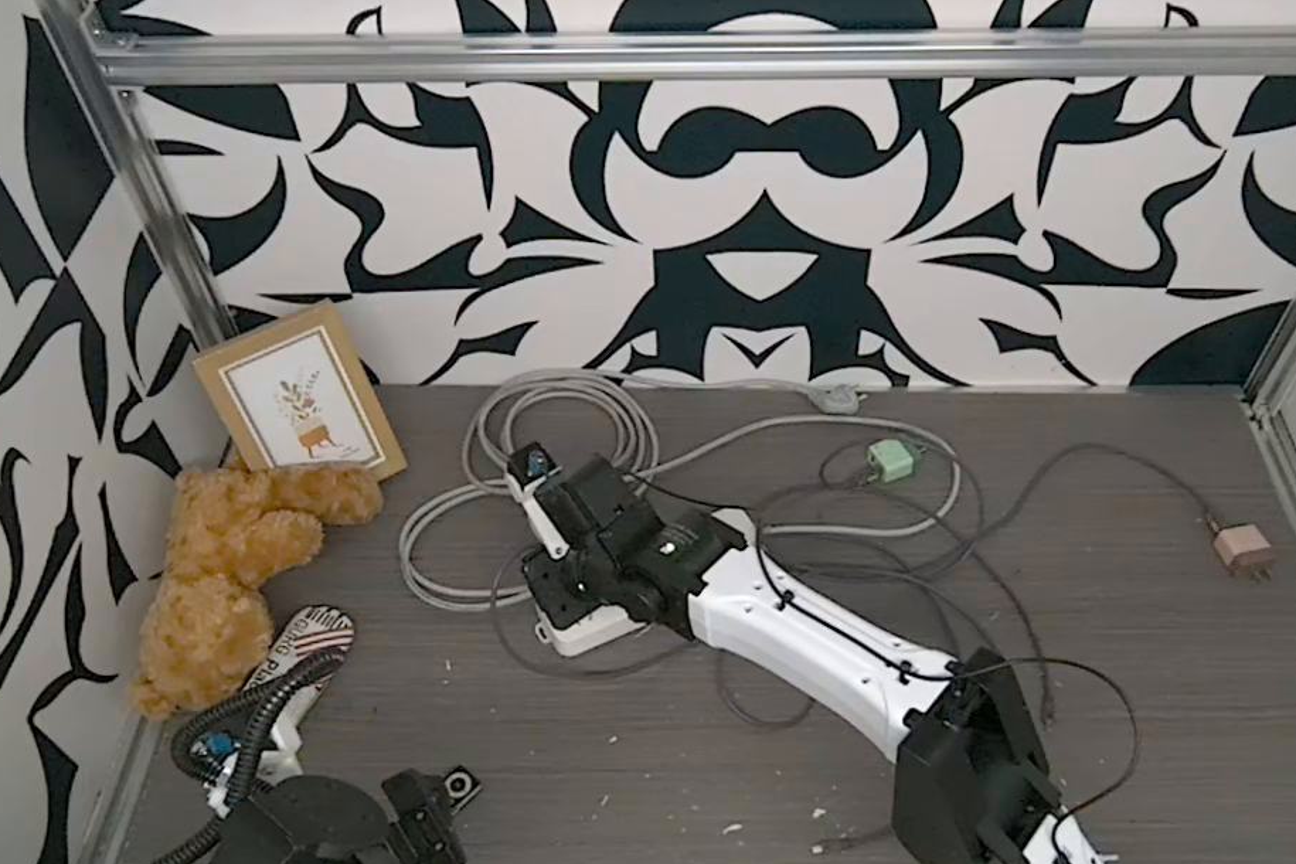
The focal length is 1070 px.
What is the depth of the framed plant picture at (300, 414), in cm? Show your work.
Opposite edges: (233, 446), (367, 383)
Real size ≈ 14.2 cm
Size in the image = sqrt((367 - 233)^2 + (446 - 383)^2) = 148 px
Distance from the camera = focal length * real size / size in the image = 1070 * 14.2 / 148 = 102.7 cm
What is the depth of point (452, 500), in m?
1.116
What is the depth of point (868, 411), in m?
1.204
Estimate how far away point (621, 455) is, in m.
1.157
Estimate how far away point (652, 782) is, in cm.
93.6
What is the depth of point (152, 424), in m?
1.079
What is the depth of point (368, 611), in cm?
104.1
